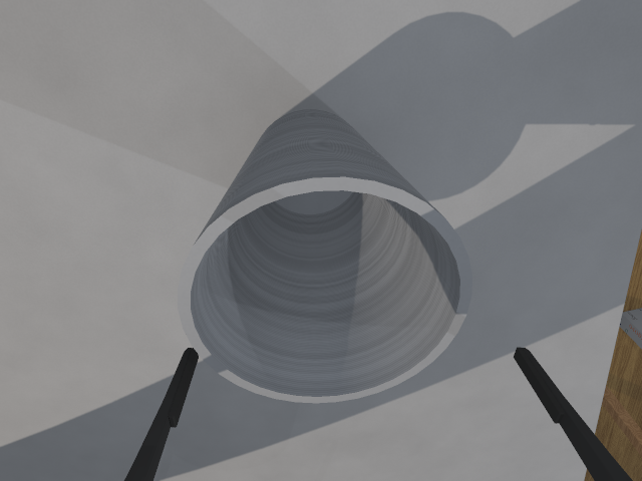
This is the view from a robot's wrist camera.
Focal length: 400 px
<question>Work out how far the cup seen at 322,270 is from the camera's viewpoint.
A) 15.9 centimeters
B) 9.0 centimeters</question>
<answer>A</answer>
<question>To get the tool pointing straight at the cup seen at 322,270, which way do I go and by how much, in cm?</question>
<answer>0.9 centimeters to the left and 0.1 centimeters up</answer>
<question>Could you work out how far sideways the hand must move to line up with pixel 3,270?
A) 16.6 centimeters to the right
B) 16.6 centimeters to the left</question>
<answer>B</answer>
<question>Give me the depth of pixel 186,80.
A) 15.7 centimeters
B) 22.2 centimeters
C) 31.2 centimeters</question>
<answer>A</answer>
<question>Which one, up or down in the camera frame, makes the tool point straight at pixel 235,457?
A) up
B) down</question>
<answer>B</answer>
<question>Left or right: where is pixel 235,457 relative to the jaws?
A) left
B) right</question>
<answer>A</answer>
<question>State the lateral offset of pixel 186,80 with respect to the gripper tips.
A) 6.2 centimeters to the left
B) 6.2 centimeters to the right</question>
<answer>A</answer>
